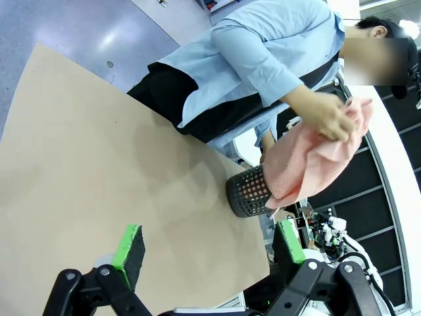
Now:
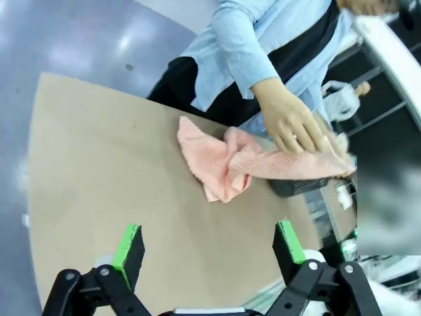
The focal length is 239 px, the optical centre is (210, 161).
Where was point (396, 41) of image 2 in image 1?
[372, 88]
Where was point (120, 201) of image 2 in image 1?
[92, 195]
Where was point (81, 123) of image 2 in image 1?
[65, 105]
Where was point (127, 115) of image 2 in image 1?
[111, 108]
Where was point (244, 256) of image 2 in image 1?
[204, 271]
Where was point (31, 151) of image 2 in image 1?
[9, 123]
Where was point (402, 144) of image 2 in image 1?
[361, 186]
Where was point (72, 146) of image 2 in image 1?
[52, 127]
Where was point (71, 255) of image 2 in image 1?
[34, 245]
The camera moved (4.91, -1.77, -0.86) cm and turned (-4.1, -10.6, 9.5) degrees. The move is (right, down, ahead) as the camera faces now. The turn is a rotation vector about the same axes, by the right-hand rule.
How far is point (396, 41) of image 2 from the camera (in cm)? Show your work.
Same point in image 1: (372, 88)
Lens distortion: too large to triangulate
Depth by eye ≈ 334.1 cm
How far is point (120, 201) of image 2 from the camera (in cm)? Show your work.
Same point in image 1: (92, 195)
Lens distortion: too large to triangulate
Depth by eye ≈ 46.2 cm
